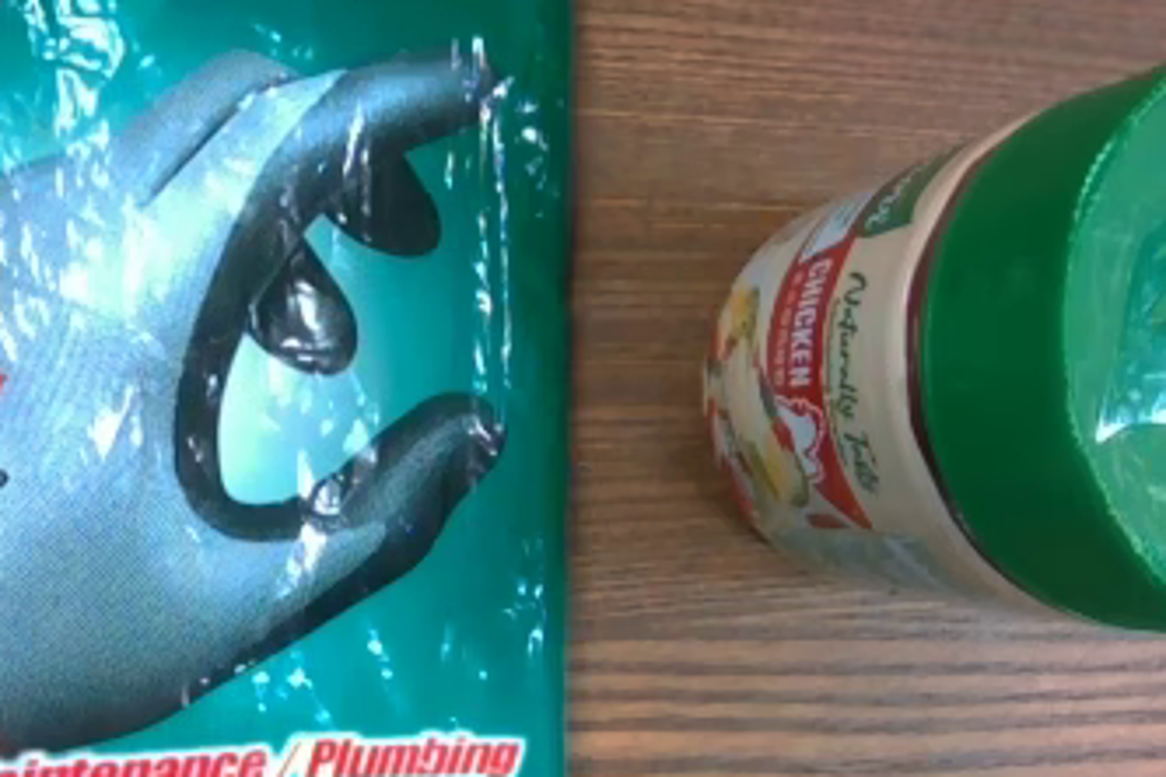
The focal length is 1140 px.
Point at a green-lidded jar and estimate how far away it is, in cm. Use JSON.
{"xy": [1129, 365], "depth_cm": 11.6}
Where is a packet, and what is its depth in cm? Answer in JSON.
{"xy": [85, 131], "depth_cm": 15.5}
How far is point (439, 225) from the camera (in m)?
0.168
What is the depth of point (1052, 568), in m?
0.129
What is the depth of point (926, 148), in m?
0.204
